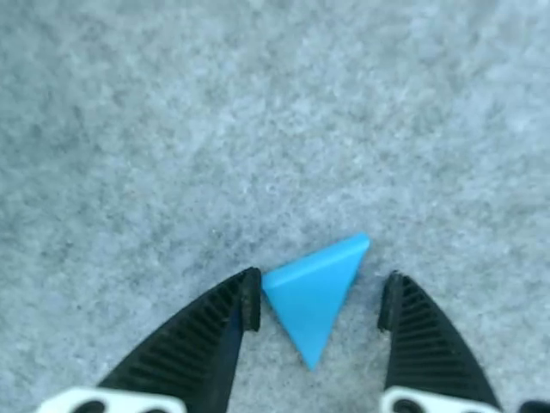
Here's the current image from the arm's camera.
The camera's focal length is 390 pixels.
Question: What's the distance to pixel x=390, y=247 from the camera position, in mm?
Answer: ~117 mm

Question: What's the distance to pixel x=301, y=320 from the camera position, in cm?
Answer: ~11.8 cm

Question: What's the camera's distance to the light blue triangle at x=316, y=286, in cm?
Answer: ~11.4 cm

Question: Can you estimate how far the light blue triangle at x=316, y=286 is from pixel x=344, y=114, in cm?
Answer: ~5.0 cm

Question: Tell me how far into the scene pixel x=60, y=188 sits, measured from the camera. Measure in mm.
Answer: ~119 mm

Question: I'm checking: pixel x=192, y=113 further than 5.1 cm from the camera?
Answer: yes

